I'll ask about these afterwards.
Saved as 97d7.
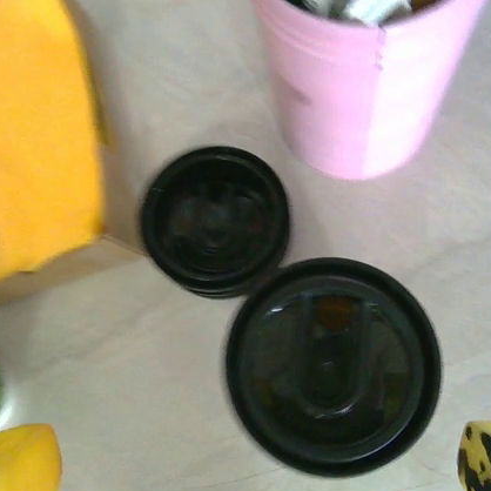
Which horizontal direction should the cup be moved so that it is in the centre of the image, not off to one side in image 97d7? left
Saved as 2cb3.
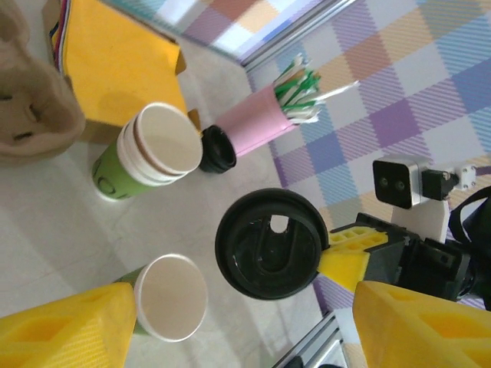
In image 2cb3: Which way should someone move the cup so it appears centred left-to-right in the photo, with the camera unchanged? right
